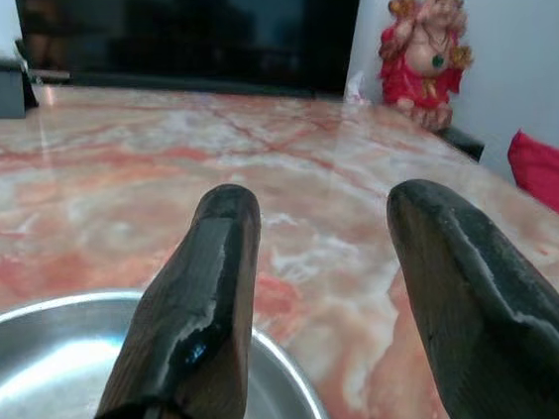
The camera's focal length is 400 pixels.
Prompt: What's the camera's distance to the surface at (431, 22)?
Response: Looks like 1305 mm.

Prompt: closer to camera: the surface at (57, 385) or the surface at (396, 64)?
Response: That would be the surface at (57, 385).

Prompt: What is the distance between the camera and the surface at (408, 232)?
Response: It's roughly 90 mm from the lens.

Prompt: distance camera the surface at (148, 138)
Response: The camera is 553 mm from the surface at (148, 138).

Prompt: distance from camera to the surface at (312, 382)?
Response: Depth: 214 mm.

